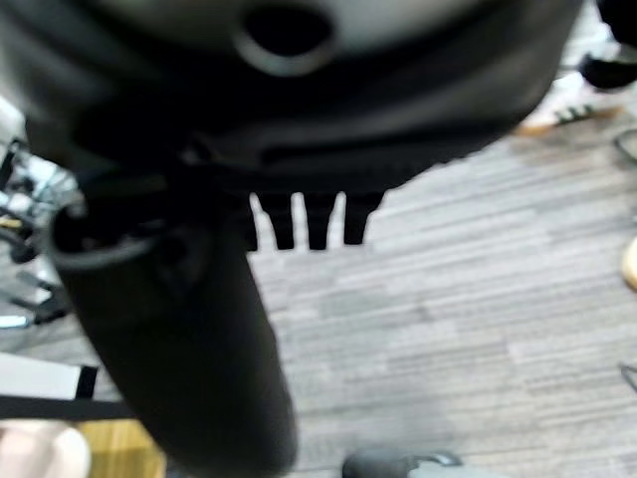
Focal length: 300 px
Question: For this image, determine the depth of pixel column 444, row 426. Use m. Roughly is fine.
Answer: 0.48

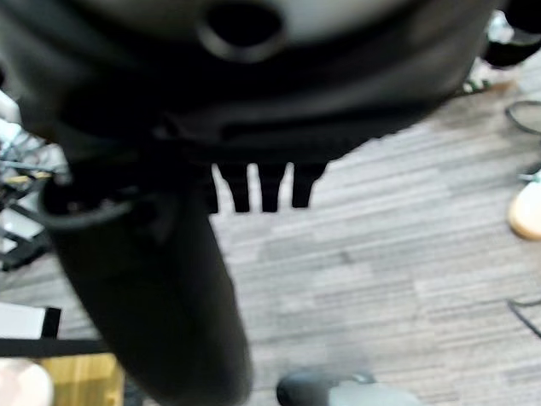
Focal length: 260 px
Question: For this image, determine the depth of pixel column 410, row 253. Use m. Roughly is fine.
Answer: 0.59

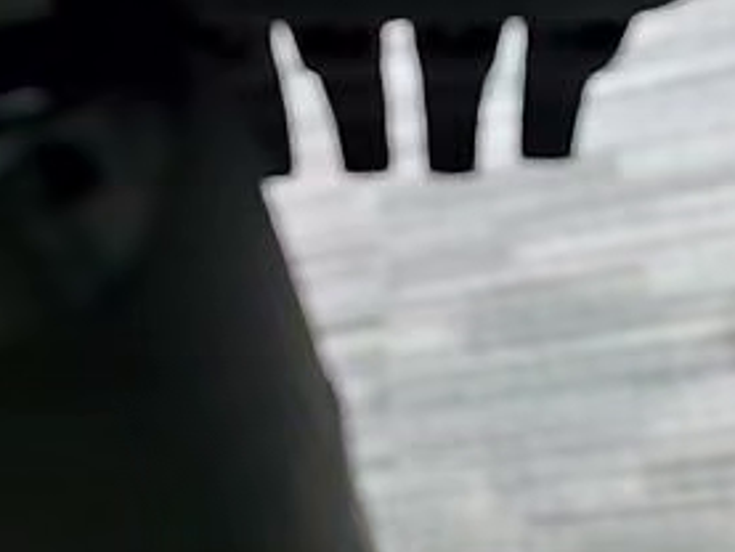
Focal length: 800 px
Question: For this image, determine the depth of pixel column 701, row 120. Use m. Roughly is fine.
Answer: 0.61

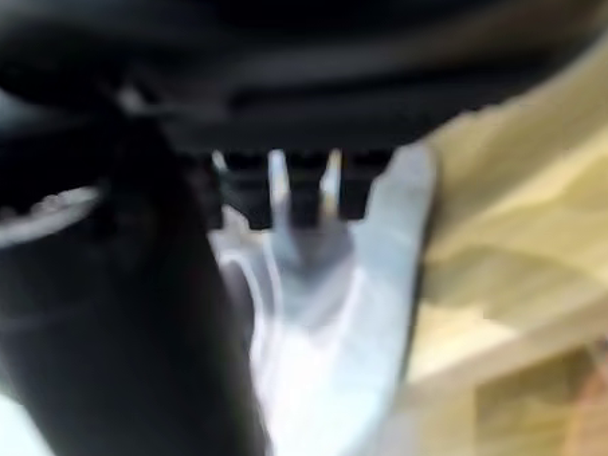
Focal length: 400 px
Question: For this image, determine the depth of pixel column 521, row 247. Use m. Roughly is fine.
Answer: 0.14

